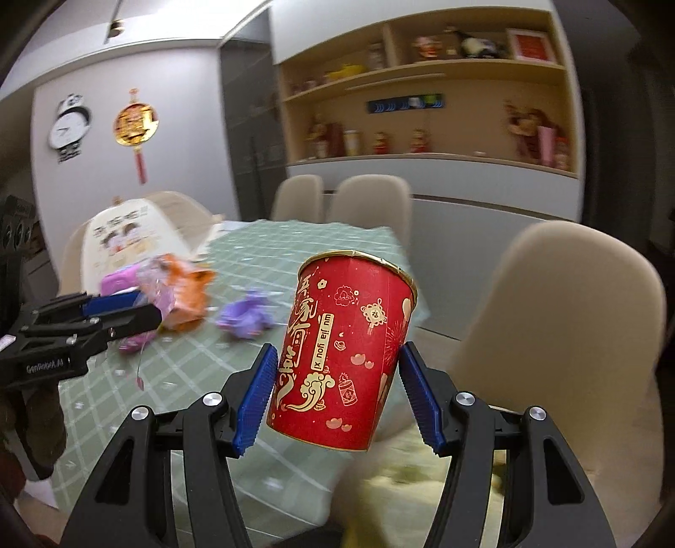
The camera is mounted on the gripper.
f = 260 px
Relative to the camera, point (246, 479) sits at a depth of 6.8 inches.
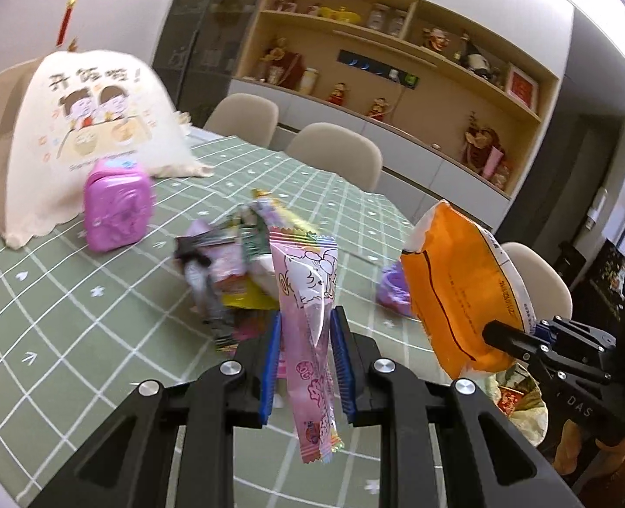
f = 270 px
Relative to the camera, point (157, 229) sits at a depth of 11.7 inches.
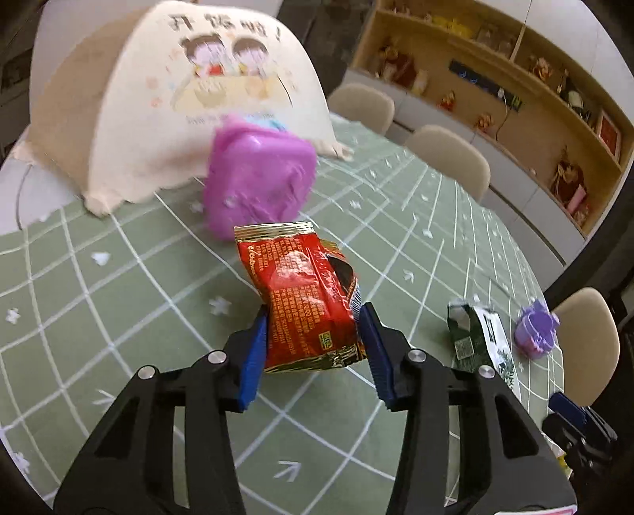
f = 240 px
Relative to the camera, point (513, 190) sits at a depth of 34.3 inches.
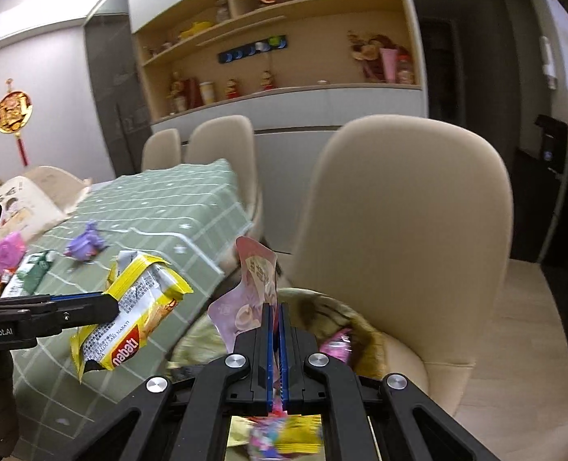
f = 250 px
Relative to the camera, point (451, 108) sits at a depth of 49.6 inches.
